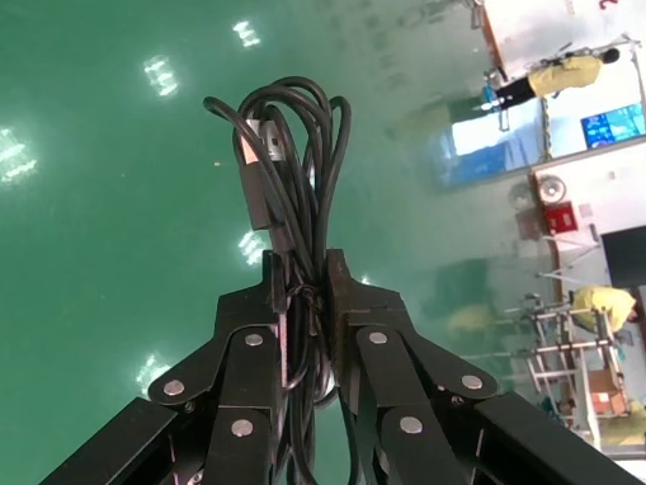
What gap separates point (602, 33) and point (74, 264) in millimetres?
4557

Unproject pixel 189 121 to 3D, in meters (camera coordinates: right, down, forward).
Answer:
(-0.203, -0.183, 0.830)

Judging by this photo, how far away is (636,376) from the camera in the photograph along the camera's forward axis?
455.9 centimetres

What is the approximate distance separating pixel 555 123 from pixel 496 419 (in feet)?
15.86

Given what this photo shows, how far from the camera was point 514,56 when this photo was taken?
14.243ft

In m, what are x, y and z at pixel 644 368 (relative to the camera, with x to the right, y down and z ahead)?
(2.515, 1.001, 4.561)

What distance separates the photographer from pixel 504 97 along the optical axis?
406.6 cm

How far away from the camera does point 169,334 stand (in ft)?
2.27

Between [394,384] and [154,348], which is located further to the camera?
[154,348]

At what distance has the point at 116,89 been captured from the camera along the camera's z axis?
27.37 inches

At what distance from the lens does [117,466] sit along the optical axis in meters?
0.08

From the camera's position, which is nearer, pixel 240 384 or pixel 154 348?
pixel 240 384

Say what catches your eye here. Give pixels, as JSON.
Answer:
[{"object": "mouse cord", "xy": [292, 180]}]

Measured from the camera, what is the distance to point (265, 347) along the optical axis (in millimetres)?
110

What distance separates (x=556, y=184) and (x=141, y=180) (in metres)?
4.68

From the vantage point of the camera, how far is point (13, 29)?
0.57 m

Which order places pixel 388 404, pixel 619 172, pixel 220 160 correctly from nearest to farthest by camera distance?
1. pixel 388 404
2. pixel 220 160
3. pixel 619 172

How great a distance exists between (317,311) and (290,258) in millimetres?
16
